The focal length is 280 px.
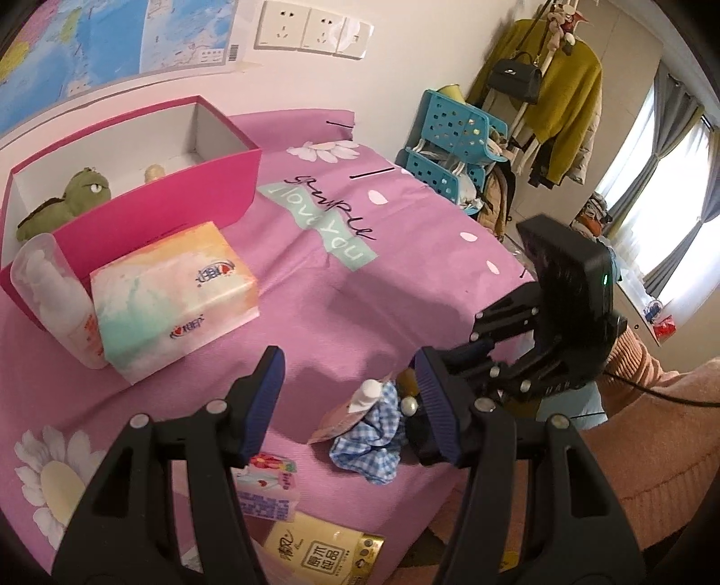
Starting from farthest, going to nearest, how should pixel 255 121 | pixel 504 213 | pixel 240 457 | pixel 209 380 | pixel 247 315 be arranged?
pixel 504 213 > pixel 255 121 > pixel 247 315 > pixel 209 380 > pixel 240 457

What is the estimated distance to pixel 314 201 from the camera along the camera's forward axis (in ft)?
1.152

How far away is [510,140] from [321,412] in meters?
1.155

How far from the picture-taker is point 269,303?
244 millimetres

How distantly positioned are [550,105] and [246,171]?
3.424ft

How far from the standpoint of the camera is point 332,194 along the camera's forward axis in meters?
0.376

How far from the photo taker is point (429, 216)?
42.0 centimetres

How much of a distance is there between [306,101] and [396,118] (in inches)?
13.82

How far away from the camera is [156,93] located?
0.781 feet

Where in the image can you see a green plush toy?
(77, 198)

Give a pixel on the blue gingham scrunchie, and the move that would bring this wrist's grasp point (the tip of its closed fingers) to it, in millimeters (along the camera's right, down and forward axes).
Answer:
(374,441), offset (17, 72, 34)

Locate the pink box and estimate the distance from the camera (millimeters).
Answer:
(149,212), 182 millimeters

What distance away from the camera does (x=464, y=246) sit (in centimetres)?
40.0

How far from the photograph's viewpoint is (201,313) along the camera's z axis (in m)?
0.166

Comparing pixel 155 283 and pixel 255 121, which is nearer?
pixel 155 283

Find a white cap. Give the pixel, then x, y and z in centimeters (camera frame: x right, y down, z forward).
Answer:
[369,391], at (1.0, 5.5, 13.3)

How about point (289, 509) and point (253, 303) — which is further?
point (253, 303)

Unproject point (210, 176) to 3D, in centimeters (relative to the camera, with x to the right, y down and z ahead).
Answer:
(-12.4, -9.6, 21.3)

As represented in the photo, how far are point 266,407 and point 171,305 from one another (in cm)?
11.4

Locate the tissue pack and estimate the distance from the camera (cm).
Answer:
[176,293], 16.1 cm

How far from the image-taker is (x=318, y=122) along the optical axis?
0.481 m

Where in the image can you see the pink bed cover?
(315,293)

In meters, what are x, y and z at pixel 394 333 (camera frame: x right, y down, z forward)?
(0.044, 0.049, 0.264)
